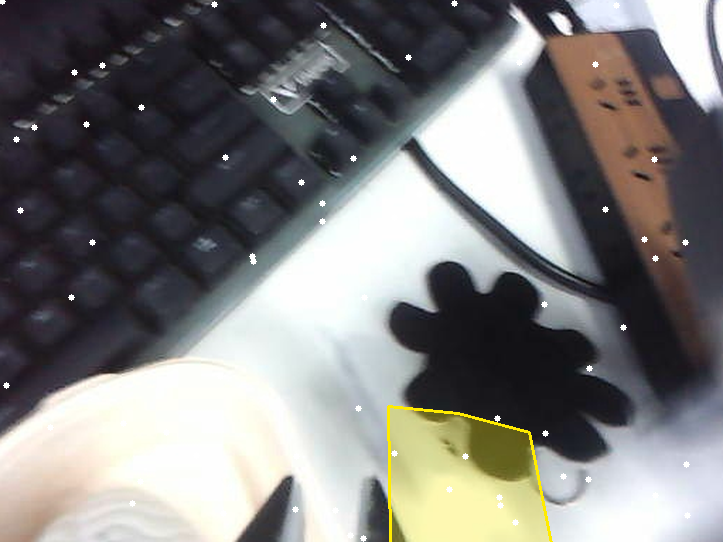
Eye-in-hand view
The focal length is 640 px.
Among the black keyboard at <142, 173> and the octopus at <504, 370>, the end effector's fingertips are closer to the octopus.
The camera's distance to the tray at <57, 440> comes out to 22 cm.
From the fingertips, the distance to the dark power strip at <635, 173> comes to 26 cm.
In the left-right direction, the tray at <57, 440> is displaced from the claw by 11 cm to the left.
